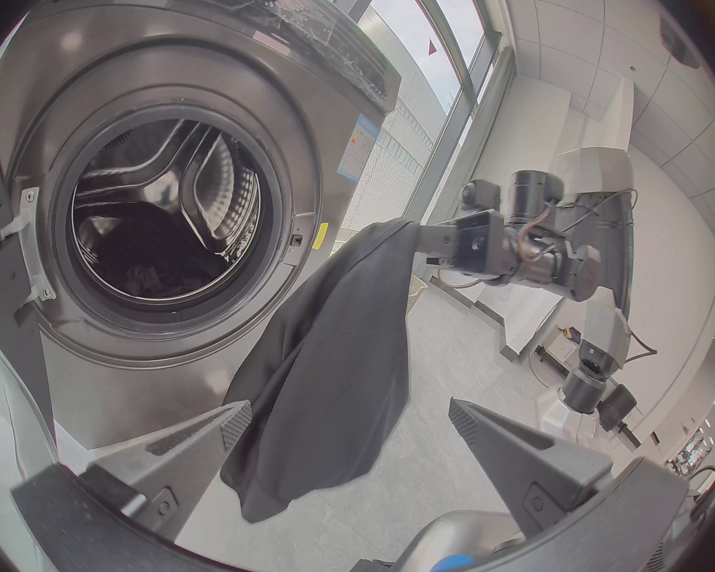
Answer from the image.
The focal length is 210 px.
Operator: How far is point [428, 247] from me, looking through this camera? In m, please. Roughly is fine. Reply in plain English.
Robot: Point [428, 247] sits 0.18 m from the camera.
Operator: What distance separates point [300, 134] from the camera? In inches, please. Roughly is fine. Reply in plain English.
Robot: Seen from the camera, point [300, 134] lies at a depth of 10 in.
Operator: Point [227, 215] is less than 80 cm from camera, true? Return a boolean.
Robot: True
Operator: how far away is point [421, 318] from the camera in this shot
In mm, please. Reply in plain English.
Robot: The camera sees point [421, 318] at a depth of 1473 mm.
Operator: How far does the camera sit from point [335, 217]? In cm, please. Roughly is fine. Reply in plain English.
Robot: The distance from the camera to point [335, 217] is 41 cm.
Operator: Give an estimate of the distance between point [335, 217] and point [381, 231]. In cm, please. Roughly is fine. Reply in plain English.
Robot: From point [335, 217] to point [381, 231] it is 25 cm.
